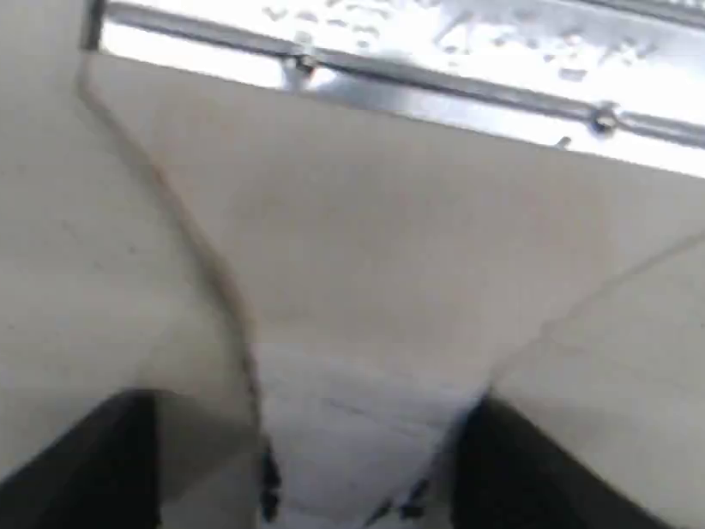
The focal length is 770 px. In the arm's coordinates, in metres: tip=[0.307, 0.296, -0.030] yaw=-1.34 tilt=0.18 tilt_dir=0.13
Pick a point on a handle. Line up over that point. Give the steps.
Handle: pixel (353, 454)
Going straight down, the gripper lands at: (303, 458)
Offset right in the image ≈ 0.007 m
Offset up in the image ≈ 0.004 m
Image right, in the arm's axes = (cos(yaw), sin(yaw)) = (cos(-1.34), sin(-1.34)) = (0.229, -0.973)
Image up, in the arm's axes = (-sin(yaw), cos(yaw)) = (0.973, 0.229)
Move = offset right * image right + offset up * image up = 0.007 * (0.229, -0.973) + 0.004 * (0.973, 0.229) = (0.005, -0.006) m
Target = tip + move = (0.307, 0.296) + (0.005, -0.006) = (0.312, 0.290) m
Distance to move = sqrt(0.005^2 + (-0.006)^2) = 0.008 m
Lined up to begin with (within 0.02 m)? 0.008 < 0.02, so yes
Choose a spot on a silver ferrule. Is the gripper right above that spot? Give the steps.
Silver ferrule: pixel (436, 78)
Going straight down, the gripper lands at: (303, 458)
Offset right in the image ≈ 0.017 m
Offset up in the image ≈ 0.058 m
Image right, in the arm's axes = (cos(yaw), sin(yaw)) = (cos(-1.34), sin(-1.34)) = (0.229, -0.973)
Image up, in the arm's axes = (-sin(yaw), cos(yaw)) = (0.973, 0.229)
Move = offset right * image right + offset up * image up = 0.017 * (0.229, -0.973) + 0.058 * (0.973, 0.229) = (0.060, -0.003) m
Target = tip + move = (0.307, 0.296) + (0.060, -0.003) = (0.367, 0.293) m
Distance to move = sqrt(0.060^2 + (-0.003)^2) = 0.060 m
Lined up (within 0.02 m)? 0.060 >= 0.02, so no
